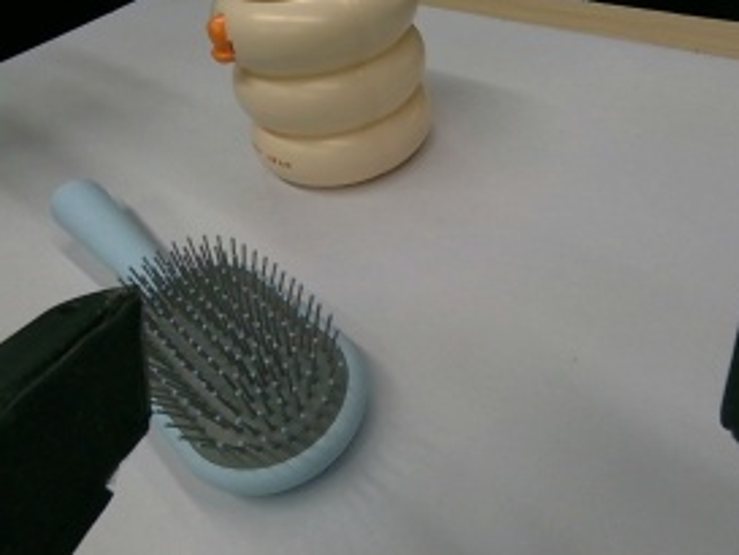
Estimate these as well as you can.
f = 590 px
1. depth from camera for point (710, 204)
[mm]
about 261 millimeters
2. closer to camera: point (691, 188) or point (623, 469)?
point (623, 469)
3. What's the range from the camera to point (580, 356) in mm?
about 218 millimeters
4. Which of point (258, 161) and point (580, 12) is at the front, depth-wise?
point (258, 161)
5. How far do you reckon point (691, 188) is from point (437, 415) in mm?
about 166 millimeters
